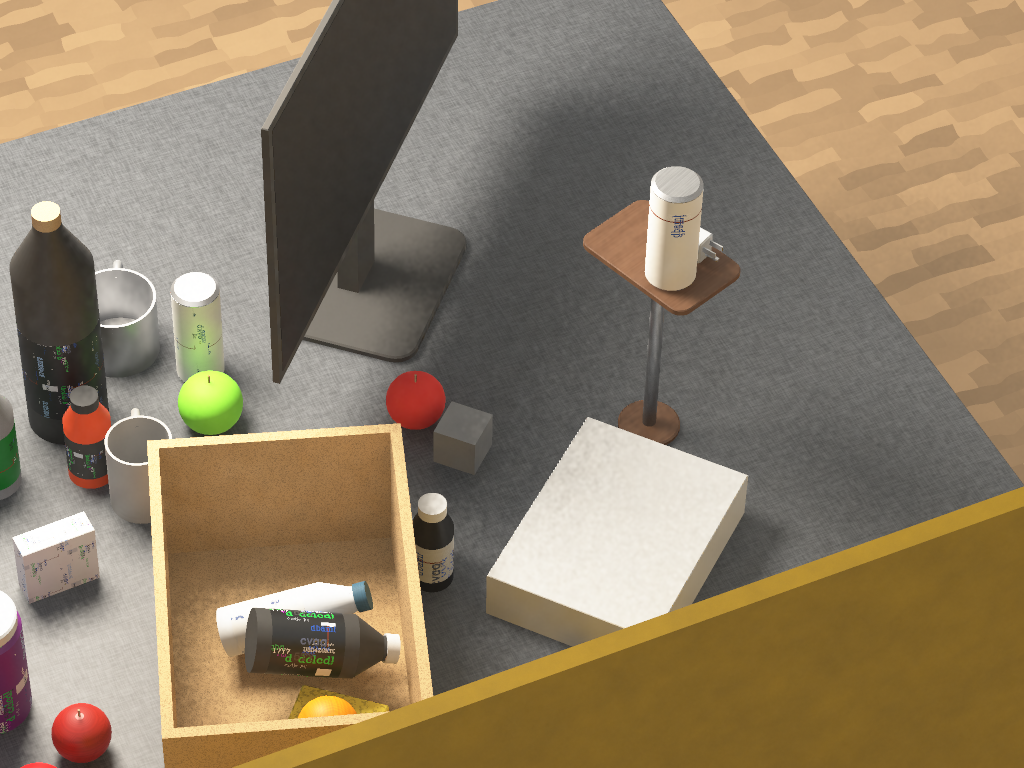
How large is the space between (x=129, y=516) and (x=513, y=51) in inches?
34.13

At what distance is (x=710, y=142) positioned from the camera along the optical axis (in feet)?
13.057

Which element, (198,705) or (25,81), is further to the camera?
(25,81)

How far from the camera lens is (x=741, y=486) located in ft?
11.572

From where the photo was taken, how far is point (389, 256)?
3824mm

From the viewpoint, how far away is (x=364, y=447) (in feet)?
11.275

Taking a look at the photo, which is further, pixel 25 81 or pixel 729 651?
pixel 25 81

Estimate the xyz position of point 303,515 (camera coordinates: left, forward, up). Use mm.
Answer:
(219, 3504, -138)

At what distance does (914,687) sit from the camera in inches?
120.49

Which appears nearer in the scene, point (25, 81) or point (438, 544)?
point (438, 544)

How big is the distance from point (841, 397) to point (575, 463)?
344 millimetres

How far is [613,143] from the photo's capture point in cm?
397.5

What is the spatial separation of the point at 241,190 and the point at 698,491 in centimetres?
72.7

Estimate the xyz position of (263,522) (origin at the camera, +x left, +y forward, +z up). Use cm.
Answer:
(26.1, 350.5, -14.5)

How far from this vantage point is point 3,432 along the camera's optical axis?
3507 millimetres

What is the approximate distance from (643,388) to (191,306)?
511 mm

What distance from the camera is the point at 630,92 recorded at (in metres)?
4.037
